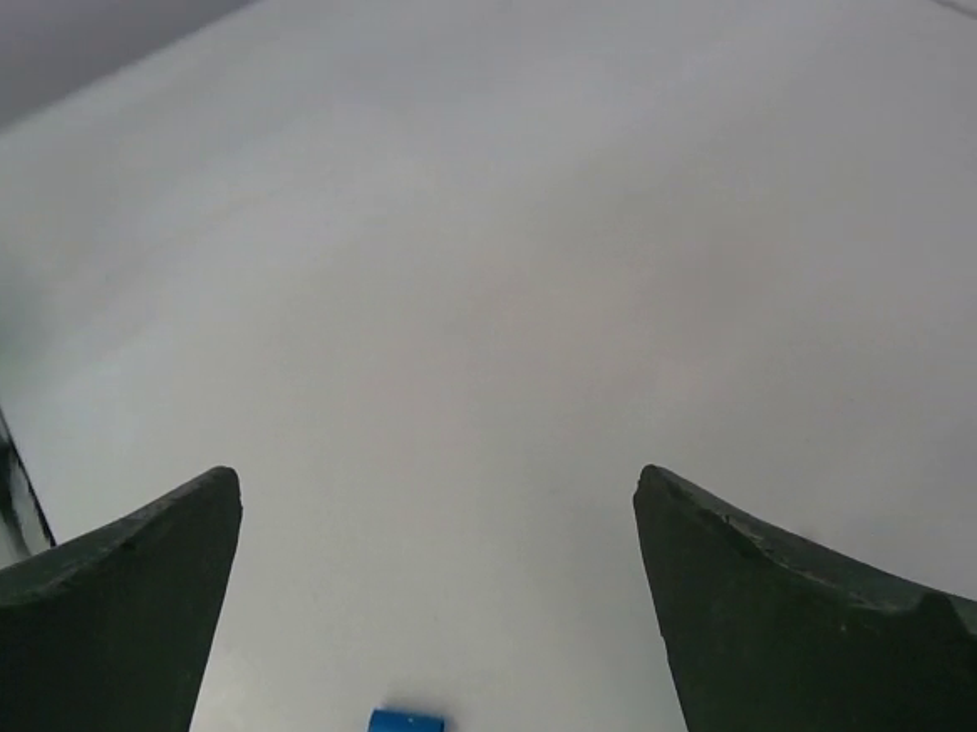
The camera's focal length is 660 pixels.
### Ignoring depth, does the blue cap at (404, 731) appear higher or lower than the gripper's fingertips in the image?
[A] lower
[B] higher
A

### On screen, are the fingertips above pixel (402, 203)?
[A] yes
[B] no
B

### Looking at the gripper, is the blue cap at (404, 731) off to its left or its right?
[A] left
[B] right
A

